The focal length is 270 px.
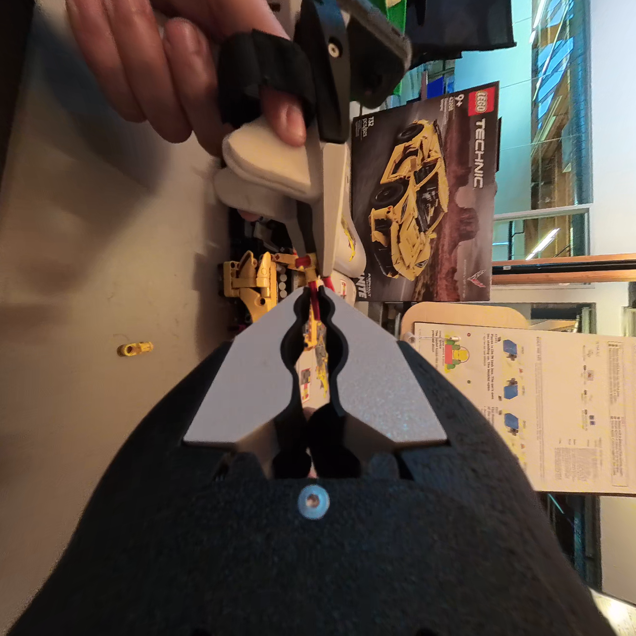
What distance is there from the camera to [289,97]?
0.390 feet

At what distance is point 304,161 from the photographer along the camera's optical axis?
0.433ft

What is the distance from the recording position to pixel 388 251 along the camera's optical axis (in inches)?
21.66

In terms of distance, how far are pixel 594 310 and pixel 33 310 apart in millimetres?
4446

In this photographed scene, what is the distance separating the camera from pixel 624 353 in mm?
498

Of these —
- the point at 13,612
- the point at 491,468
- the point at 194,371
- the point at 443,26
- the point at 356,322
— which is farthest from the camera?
the point at 443,26

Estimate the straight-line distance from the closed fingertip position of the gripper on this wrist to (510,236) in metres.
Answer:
5.12

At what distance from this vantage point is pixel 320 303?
0.13m

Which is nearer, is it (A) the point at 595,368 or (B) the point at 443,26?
(A) the point at 595,368

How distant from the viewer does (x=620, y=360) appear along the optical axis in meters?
0.50

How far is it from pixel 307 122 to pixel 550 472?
25.59 inches

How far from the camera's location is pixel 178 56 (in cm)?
11.5

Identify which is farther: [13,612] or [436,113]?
[436,113]

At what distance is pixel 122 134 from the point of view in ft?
0.55

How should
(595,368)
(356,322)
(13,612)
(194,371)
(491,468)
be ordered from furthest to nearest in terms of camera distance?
(595,368)
(13,612)
(356,322)
(194,371)
(491,468)

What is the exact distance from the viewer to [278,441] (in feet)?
0.23

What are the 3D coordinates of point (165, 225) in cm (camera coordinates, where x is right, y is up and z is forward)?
(-11.0, 6.7, 19.3)

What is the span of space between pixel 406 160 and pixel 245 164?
1.685 feet

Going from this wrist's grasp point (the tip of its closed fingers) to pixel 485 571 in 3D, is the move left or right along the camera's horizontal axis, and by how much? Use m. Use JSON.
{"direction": "right", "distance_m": 0.027}

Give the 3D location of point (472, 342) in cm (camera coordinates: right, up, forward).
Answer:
(28.6, -4.5, 49.5)

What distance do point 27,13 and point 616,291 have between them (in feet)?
14.57

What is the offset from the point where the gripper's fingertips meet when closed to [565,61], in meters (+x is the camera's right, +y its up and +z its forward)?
(3.498, 3.608, 3.611)

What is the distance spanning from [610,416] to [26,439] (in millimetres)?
776

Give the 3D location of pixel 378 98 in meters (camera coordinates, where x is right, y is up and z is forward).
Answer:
(0.047, 0.169, 0.205)

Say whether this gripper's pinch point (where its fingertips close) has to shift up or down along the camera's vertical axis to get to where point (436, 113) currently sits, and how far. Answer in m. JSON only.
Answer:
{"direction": "up", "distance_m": 0.368}

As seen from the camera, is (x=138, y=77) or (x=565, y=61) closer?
(x=138, y=77)

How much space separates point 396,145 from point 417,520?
2.056 feet
